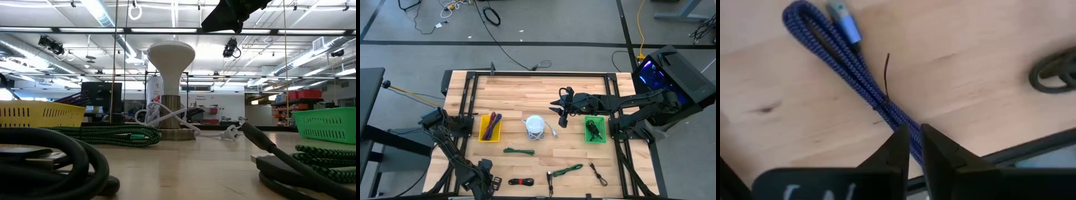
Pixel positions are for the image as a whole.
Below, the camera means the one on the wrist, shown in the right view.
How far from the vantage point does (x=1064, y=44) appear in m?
0.143

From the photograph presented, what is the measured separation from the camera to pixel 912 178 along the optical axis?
0.177m

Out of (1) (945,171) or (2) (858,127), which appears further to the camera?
(2) (858,127)

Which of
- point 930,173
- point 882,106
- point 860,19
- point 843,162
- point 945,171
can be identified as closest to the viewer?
point 945,171

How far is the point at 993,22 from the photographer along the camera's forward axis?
13.0 centimetres

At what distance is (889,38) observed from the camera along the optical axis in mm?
125

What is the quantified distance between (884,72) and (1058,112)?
0.170m

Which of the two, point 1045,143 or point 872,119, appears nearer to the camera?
point 872,119

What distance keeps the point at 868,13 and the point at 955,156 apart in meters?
0.100

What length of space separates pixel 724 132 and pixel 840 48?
0.118 m

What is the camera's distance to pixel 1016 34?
136 mm

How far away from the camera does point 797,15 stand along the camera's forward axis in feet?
0.357

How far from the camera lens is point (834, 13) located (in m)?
0.112

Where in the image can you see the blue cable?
(848, 72)

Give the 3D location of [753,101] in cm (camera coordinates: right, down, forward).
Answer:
(-10.9, 0.0, 13.4)

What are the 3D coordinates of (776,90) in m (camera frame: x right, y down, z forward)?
(-0.091, -0.008, 0.131)

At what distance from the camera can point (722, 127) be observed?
13.9 centimetres
